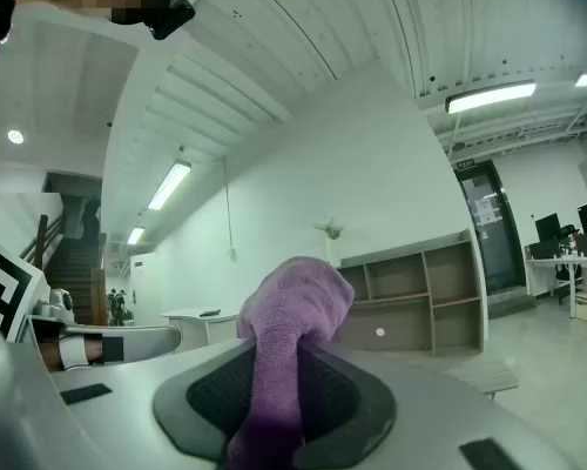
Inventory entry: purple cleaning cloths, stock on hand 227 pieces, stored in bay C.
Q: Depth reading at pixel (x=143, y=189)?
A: 2.19 m
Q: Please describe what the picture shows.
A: The picture shows a purple cloth held up close to the camera in a white-walled indoor room with a low shelving unit, a staircase on the left and a desk with monitors on the right.
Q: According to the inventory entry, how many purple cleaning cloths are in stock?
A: 227 pieces
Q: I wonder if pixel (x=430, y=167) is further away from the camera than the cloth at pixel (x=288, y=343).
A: yes
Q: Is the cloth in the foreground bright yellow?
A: No, it is purple.
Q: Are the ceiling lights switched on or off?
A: The ceiling lights are switched on.
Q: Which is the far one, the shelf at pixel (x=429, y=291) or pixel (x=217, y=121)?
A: pixel (x=217, y=121)
